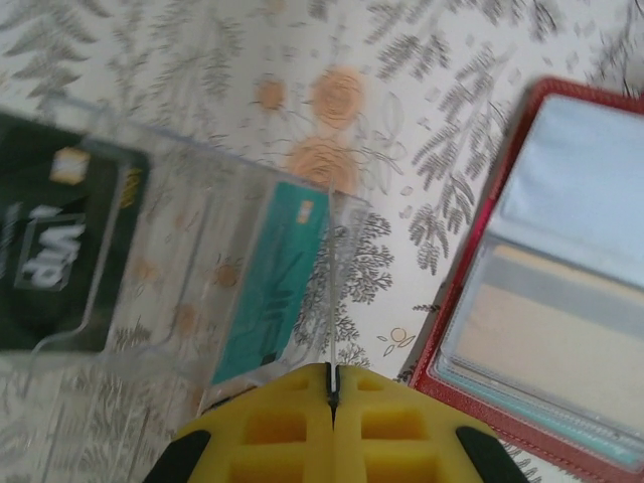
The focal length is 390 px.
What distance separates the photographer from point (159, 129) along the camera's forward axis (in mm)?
236

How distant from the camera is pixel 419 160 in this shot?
0.192 m

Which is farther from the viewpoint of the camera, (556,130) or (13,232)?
(556,130)

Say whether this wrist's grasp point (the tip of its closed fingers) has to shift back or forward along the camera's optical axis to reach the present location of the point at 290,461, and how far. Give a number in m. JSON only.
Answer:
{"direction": "back", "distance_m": 0.036}

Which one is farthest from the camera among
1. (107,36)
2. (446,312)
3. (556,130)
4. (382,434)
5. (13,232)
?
(107,36)

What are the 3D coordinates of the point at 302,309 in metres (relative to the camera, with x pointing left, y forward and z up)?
(0.012, 0.211, -0.036)

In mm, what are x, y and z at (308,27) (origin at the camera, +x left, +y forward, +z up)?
(9, 207, 114)

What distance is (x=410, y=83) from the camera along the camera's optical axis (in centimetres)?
19.2

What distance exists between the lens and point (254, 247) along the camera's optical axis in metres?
0.157

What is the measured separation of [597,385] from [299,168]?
6.66 inches

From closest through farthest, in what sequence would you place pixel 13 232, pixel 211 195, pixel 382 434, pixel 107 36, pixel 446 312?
pixel 382 434, pixel 13 232, pixel 446 312, pixel 211 195, pixel 107 36

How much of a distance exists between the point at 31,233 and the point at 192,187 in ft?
0.308

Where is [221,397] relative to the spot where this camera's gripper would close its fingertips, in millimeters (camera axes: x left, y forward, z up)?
(49, 84, -37)

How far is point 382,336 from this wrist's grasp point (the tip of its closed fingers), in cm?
11.0

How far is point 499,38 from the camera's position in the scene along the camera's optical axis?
18.0cm

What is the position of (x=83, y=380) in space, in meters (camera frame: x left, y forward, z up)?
(0.152, 0.244, -0.087)

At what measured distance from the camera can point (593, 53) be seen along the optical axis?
169 millimetres

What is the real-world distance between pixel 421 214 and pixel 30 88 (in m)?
0.277

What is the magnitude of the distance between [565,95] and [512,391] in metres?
0.131

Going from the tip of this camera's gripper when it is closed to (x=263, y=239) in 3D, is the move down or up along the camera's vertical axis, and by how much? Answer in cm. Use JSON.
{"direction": "up", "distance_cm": 3.5}

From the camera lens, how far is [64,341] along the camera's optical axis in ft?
0.510

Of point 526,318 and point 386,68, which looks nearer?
point 526,318

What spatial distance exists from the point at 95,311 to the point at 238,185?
0.096 metres

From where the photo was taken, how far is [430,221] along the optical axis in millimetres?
191

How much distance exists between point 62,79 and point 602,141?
312 millimetres

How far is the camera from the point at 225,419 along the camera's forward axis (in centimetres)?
6.8

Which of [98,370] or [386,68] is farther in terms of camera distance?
[98,370]
